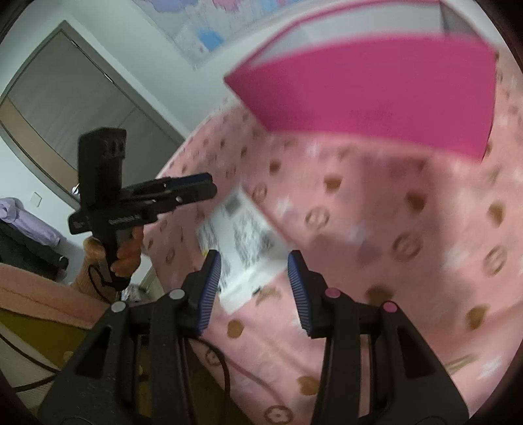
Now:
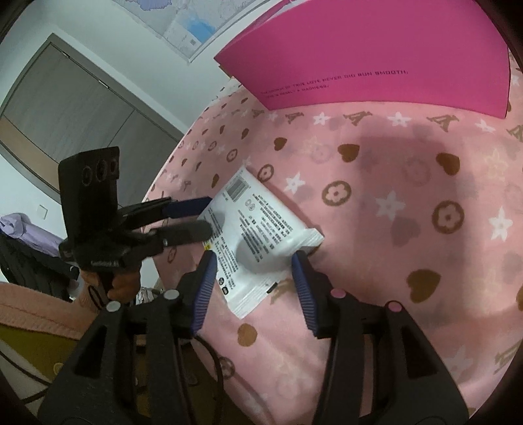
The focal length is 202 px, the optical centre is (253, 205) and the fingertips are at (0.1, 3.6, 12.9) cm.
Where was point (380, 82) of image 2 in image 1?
[370, 120]
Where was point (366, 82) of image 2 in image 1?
[358, 119]
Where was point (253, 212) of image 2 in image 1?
[245, 227]
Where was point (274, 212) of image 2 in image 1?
[263, 229]
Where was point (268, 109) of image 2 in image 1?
[267, 130]
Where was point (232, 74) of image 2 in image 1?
[239, 95]
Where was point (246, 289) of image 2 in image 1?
[235, 290]
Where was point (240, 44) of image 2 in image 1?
[250, 74]
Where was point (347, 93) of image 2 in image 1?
[340, 125]
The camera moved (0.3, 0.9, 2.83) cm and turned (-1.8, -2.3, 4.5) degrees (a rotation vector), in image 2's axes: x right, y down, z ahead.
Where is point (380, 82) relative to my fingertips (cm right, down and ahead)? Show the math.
In image 1: (370, 120)
Lens distortion: too large to triangulate
Depth by eye ≈ 11.0 cm
Right of the camera ≈ 9.7 cm
Down from the camera ≈ -9.3 cm
Offset = (right, down, depth) − fingertips = (9.7, -9.3, 11.0) − (0.1, 3.6, 12.9) = (9.6, -12.9, -1.9) cm
Between the fingers? no
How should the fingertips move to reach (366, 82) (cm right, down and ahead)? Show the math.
In image 1: (358, 119)
Lens distortion: too large to triangulate
Depth by eye ≈ 11.9 cm
Right of the camera ≈ 9.0 cm
Down from the camera ≈ -9.7 cm
Offset = (right, down, depth) − fingertips = (9.0, -9.7, 11.9) − (0.1, 3.6, 12.9) = (8.9, -13.3, -1.0) cm
Between the fingers? no
